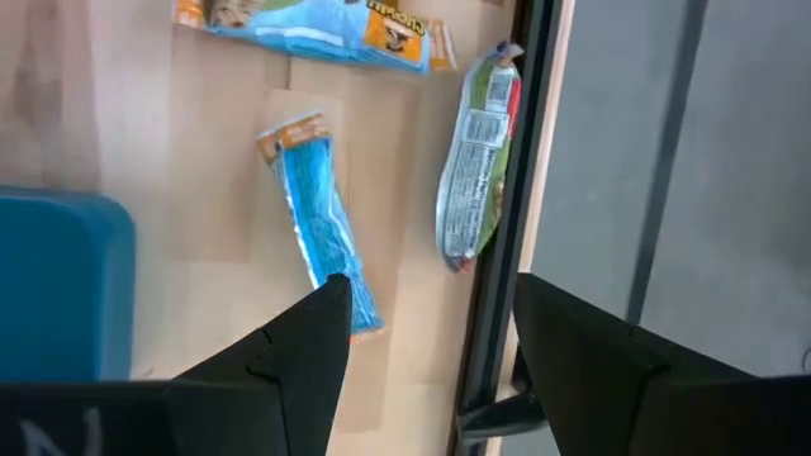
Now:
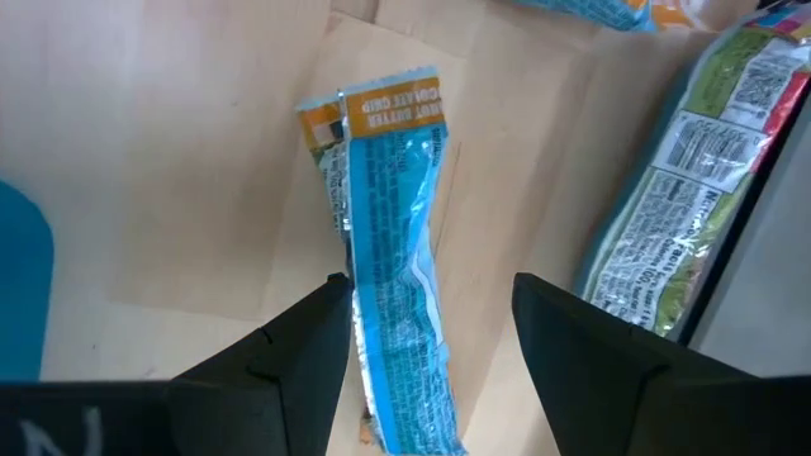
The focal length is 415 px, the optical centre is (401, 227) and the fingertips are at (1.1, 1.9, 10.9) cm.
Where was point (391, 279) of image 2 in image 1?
[315, 217]
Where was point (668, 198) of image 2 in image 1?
[470, 157]
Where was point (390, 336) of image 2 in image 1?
[322, 251]
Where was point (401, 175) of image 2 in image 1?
[310, 163]
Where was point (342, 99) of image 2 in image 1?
[278, 130]
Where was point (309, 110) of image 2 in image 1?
[262, 139]
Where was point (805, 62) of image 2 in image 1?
[513, 75]
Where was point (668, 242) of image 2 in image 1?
[476, 181]
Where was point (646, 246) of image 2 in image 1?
[466, 186]
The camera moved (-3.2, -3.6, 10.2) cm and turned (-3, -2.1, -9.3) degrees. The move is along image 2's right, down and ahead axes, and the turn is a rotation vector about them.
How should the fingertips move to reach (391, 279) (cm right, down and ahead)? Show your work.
Same point in image 1: (315, 217)
Lens distortion: small
With the camera's turn undone = (315, 217) rotated by (3, 2.1, 9.3) degrees = (335, 183)
Disparity in y = 183 − 279 = -96 px
Pixels from centre = 183 − 227 = -44 px
Depth = (focal length × move down − pixels from centre × move ahead) / disparity = (415 × (-3.6) − (-44) × 10.2) / (-96) = (-1494 − (-448.8)) / (-96) = -1045.2 / (-96) = 10.9 cm
Right of the camera = (x − centre x) × depth / focal length = (391 − 401) × 10.9 / 415 = -0.3 cm
Down from the camera = (y − centre y) × depth / focal length = (279 − 227) × 10.9 / 415 = 1.4 cm
From the fingertips = (right, down, depth) − fingertips = (-0.3, 1.4, 10.9) − (1.1, 1.9, 10.9) = (-1.4, -0.5, 0.0) cm
Is that point where the fingertips would close? yes
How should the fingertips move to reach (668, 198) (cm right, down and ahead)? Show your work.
Same point in image 1: (470, 157)
Lens distortion: small
With the camera's turn undone = (470, 157) rotated by (3, 2.1, 9.3) degrees = (499, 148)
Disparity in x = 499 − 668 = -169 px
Pixels from centre = 499 − 401 = 98 px
Depth = (focal length × move right − pixels from centre × move ahead) / disparity = (415 × (-3.2) − 98 × 10.2) / (-169) = (-1328 − 999.6) / (-169) = -2327.6 / (-169) = 13.8 cm
Right of the camera = (x − centre x) × depth / focal length = (668 − 401) × 13.8 / 415 = 8.9 cm
Down from the camera = (y − centre y) × depth / focal length = (198 − 227) × 13.8 / 415 = -1.0 cm
From the fingertips = (right, down, depth) − fingertips = (8.9, -1.0, 13.8) − (1.1, 1.9, 10.9) = (7.8, -2.9, 2.9) cm
Is that point where the fingertips would close? no
